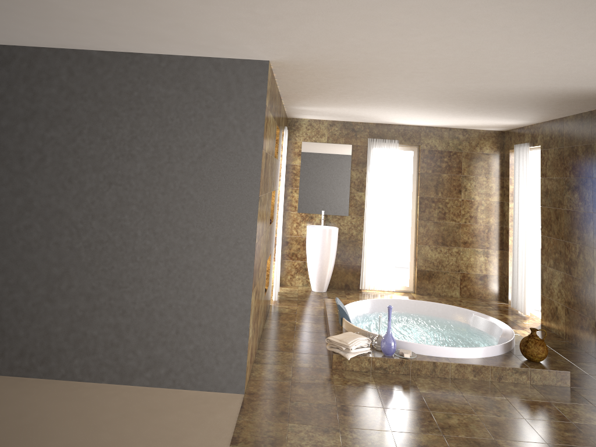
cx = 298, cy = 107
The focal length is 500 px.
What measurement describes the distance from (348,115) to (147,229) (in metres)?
3.82

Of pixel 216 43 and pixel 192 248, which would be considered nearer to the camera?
pixel 216 43

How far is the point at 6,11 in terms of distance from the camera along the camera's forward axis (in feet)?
10.3

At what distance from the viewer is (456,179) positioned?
763 centimetres

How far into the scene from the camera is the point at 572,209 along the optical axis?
5.62 m

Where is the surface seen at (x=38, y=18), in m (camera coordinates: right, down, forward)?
(-1.68, -0.58, 3.25)

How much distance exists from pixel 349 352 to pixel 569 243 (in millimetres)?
2992

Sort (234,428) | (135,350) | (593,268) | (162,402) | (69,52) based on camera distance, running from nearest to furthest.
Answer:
(234,428), (162,402), (135,350), (69,52), (593,268)

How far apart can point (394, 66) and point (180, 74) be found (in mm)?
1695

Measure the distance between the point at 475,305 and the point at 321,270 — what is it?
2180mm

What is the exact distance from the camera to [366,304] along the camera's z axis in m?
5.92

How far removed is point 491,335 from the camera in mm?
5306

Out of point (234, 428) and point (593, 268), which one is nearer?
point (234, 428)

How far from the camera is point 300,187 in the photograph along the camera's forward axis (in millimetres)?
7643

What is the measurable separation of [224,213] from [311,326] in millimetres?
2343

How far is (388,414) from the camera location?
11.5ft

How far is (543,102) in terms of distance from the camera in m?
5.09

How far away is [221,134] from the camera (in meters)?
3.94

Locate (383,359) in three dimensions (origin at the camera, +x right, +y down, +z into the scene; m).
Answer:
(0.72, 2.14, 4.27)

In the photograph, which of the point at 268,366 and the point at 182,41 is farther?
the point at 268,366

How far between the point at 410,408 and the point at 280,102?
331 centimetres

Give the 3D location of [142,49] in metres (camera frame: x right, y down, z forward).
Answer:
(-1.22, -0.45, 3.93)

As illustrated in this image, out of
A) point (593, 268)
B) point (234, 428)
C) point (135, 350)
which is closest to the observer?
point (234, 428)
